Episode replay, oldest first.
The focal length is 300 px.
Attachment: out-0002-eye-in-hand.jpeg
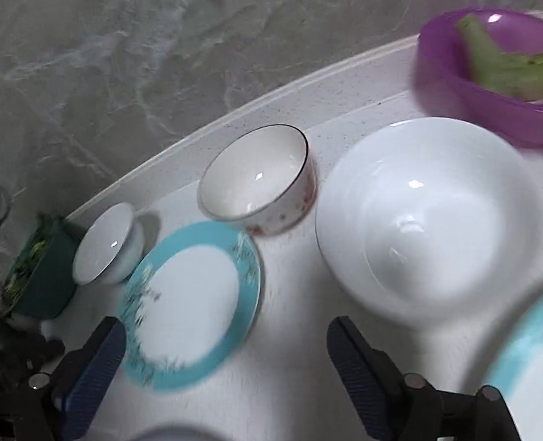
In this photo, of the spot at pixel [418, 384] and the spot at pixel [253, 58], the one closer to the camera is the spot at pixel [418, 384].
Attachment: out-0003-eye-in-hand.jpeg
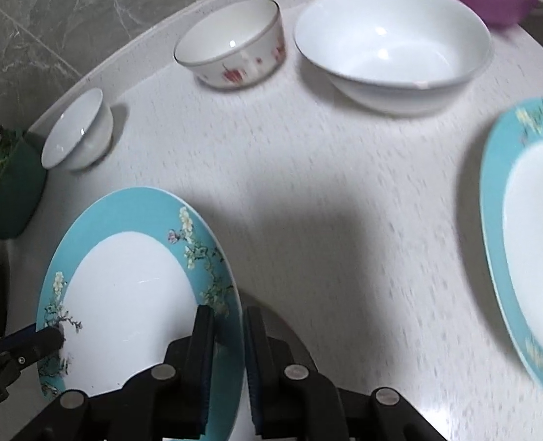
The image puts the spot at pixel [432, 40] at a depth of 0.22m.
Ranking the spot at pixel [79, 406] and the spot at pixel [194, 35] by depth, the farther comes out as the spot at pixel [194, 35].
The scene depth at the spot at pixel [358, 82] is 0.16m.
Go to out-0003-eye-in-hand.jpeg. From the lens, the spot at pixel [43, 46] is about 0.27m away.
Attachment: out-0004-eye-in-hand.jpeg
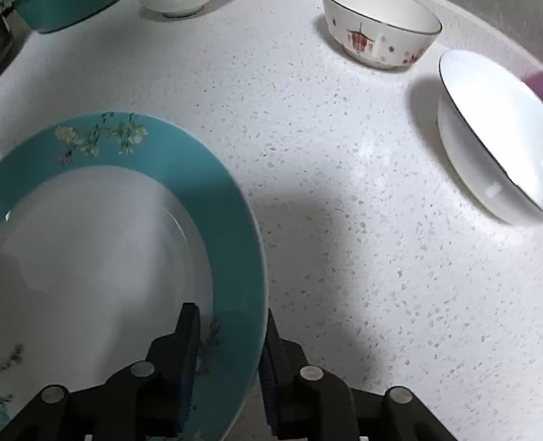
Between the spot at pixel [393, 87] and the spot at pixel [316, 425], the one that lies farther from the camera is the spot at pixel [393, 87].
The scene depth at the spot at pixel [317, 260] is 0.16m.
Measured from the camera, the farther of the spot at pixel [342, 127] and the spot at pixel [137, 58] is the spot at pixel [137, 58].
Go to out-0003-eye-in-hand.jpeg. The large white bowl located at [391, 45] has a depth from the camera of 0.24m.
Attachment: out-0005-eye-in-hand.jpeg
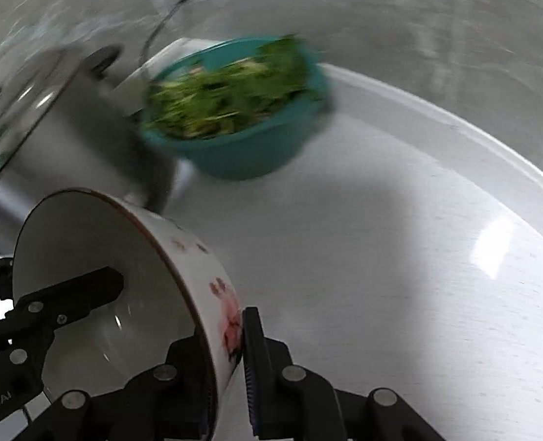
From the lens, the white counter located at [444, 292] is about 0.23m away.
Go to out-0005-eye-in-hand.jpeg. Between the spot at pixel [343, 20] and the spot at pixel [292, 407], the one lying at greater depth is the spot at pixel [343, 20].
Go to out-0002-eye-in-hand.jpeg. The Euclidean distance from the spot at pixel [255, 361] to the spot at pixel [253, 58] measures 0.29m.
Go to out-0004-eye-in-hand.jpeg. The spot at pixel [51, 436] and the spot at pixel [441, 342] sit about 0.18m from each other.
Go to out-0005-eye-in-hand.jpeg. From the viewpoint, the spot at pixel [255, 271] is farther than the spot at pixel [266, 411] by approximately 0.21m.
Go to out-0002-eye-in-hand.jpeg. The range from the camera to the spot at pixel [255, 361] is 0.22m.
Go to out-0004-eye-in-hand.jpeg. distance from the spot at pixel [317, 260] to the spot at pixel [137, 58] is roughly 0.24m
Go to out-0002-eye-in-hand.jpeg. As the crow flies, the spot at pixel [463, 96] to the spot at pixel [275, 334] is 0.24m.
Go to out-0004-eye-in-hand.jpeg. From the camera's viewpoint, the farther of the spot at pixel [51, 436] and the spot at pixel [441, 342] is the spot at pixel [441, 342].
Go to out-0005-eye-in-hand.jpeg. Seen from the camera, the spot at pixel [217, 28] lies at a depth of 0.36m.
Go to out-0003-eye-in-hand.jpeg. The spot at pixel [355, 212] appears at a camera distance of 0.19m.
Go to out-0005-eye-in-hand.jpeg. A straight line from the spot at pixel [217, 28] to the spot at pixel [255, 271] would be 0.33m long.
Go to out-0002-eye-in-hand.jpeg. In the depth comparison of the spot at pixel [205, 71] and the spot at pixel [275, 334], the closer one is the spot at pixel [275, 334].
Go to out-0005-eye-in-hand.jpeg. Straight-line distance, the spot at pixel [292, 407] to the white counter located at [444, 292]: 0.22m.
